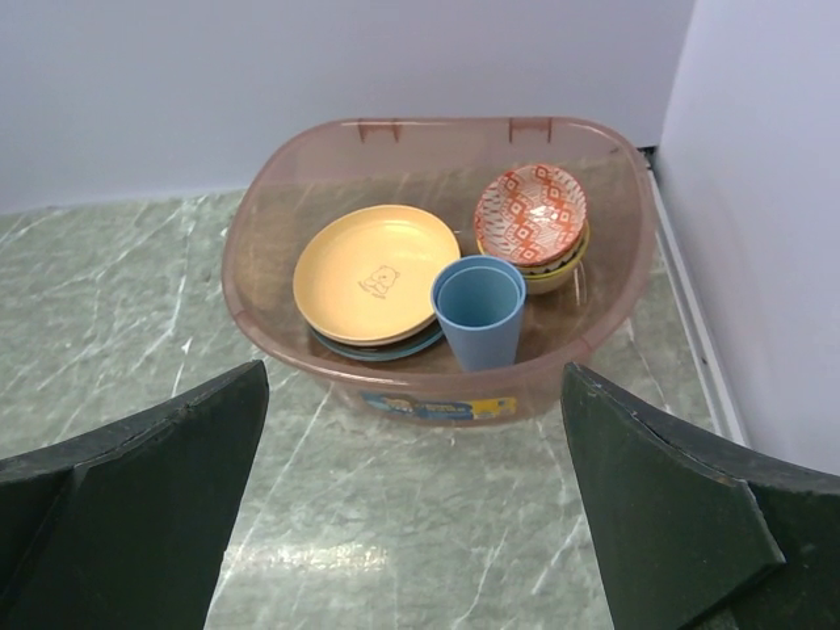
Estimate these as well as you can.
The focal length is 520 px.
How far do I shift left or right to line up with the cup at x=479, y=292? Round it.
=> right by 2 in
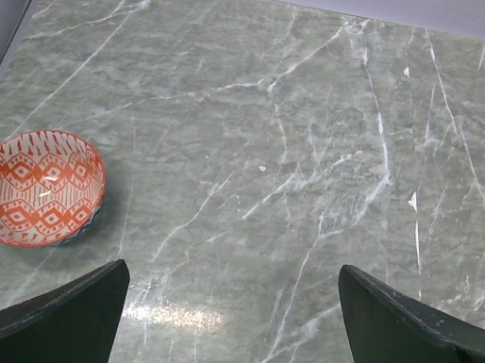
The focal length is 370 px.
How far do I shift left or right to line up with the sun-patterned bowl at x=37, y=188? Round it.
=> left by 8 in
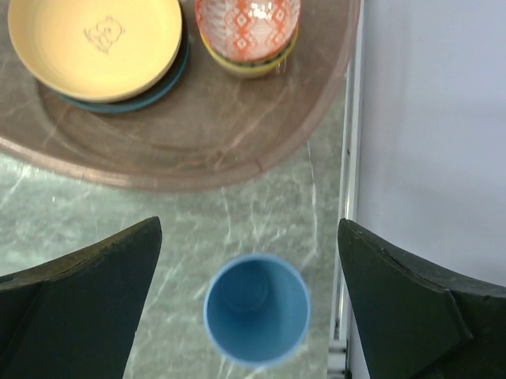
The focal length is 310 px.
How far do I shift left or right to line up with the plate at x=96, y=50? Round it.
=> left by 8 in
